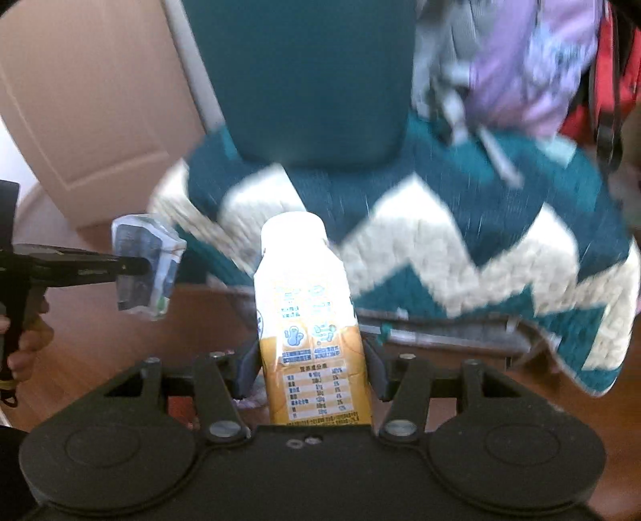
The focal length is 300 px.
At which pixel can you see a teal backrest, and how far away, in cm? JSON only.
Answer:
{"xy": [309, 80], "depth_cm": 20.3}

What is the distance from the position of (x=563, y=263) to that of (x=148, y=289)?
426 millimetres

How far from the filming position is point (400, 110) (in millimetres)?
243

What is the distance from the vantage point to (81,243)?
868 millimetres

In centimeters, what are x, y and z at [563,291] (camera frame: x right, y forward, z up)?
(27.7, 24.9, -2.3)

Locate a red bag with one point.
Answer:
(592, 80)

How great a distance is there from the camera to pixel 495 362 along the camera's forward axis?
0.492 metres

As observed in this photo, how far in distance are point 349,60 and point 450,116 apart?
0.446ft

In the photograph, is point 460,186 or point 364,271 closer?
point 460,186

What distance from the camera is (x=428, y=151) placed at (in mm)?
294

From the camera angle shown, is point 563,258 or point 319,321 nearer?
point 319,321

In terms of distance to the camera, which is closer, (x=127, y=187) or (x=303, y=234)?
(x=303, y=234)

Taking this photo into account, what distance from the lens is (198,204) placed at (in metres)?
0.302

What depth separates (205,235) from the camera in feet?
1.136

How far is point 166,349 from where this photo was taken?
0.603 meters

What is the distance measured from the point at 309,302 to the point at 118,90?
81.8cm

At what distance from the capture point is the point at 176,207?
31.6 centimetres

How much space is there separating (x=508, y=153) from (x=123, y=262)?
433 millimetres

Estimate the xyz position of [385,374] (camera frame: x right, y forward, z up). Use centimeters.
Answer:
(2.3, 9.4, -3.4)
